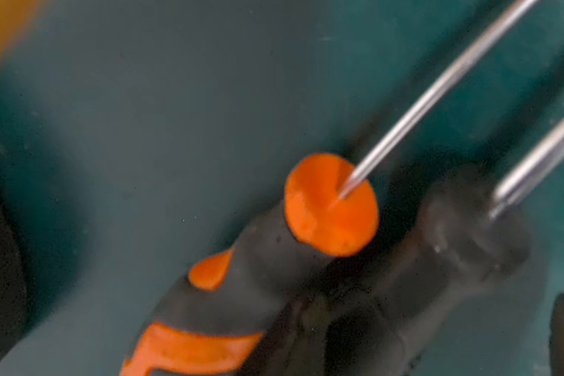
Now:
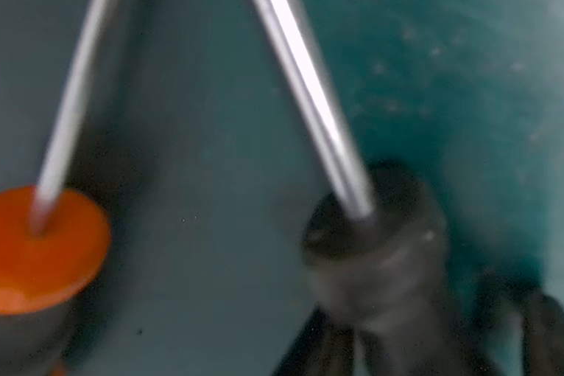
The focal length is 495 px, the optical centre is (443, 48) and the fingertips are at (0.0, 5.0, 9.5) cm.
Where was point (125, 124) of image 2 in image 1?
[427, 150]
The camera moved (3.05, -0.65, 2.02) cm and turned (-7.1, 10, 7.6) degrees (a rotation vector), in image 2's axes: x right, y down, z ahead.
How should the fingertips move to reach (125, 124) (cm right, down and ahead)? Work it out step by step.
Match in image 1: (427, 150)
Lens distortion: small
With the camera's turn undone = (427, 150) rotated by (7.1, -10, -7.6) degrees = (350, 96)
Parallax in x = 350 - 125 = 225 px
Pixels from centre = 350 - 443 = -93 px
Depth = (focal length × move right - pixels from centre × move ahead) / parallax = (495 × 3.05 - (-93) × 2.02) / 225 = (1509.75 - (-187.86)) / 225 = 1697.61 / 225 = 7.5 cm
Right of the camera = (x - centre x) × depth / focal length = (125 - 443) × 7.5 / 495 = -4.8 cm
Down from the camera = (y - centre y) × depth / focal length = (124 - 48) × 7.5 / 495 = 1.2 cm
From the fingertips = (right, down, depth) - fingertips = (-4.8, 1.2, 7.5) - (0.0, 5.0, 9.5) = (-4.8, -3.8, -2.0) cm
Is that point where the fingertips would close? no
